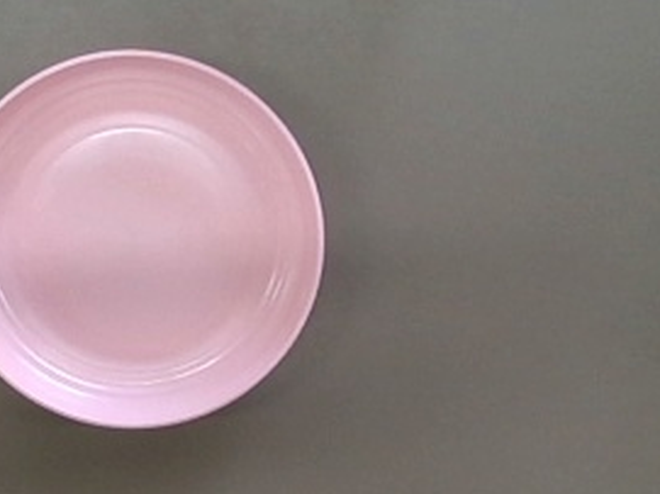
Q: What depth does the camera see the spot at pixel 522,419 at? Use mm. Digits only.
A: 553
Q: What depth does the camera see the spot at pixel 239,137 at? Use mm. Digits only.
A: 491
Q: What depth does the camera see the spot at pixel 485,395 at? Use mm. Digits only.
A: 547
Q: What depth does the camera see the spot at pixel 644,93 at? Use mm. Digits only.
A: 533
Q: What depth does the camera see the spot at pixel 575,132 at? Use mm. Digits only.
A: 530
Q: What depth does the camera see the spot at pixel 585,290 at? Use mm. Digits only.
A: 546
